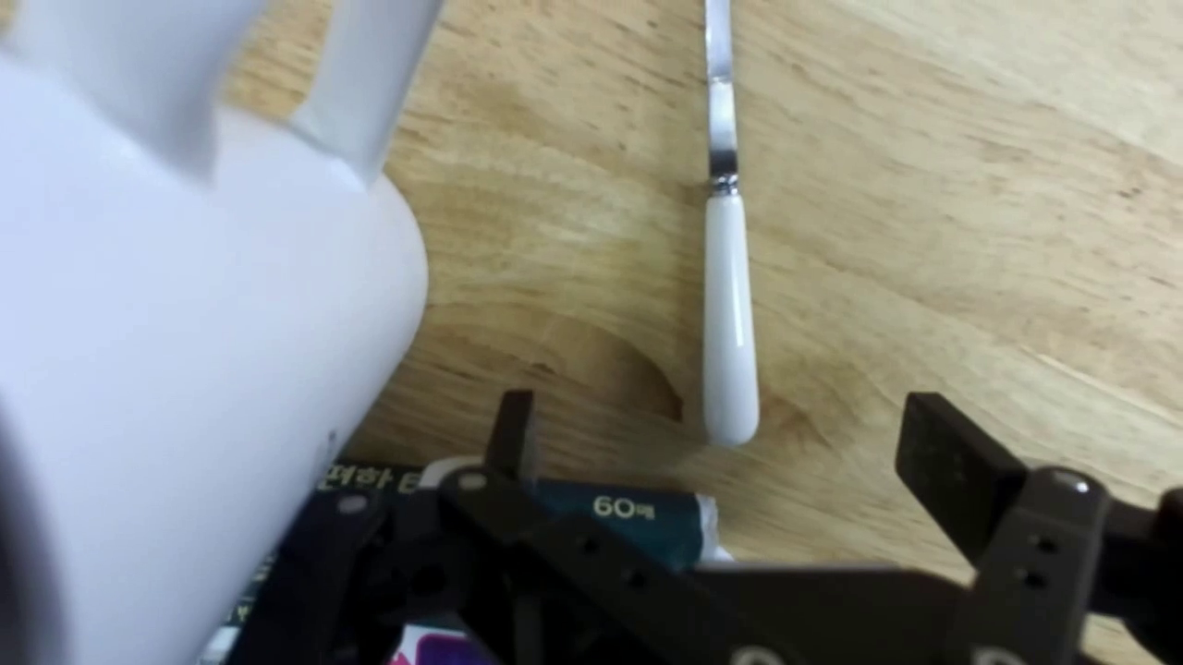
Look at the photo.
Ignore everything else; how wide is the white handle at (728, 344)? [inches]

About 0.4 in.

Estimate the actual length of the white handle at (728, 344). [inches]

About 2.4 in.

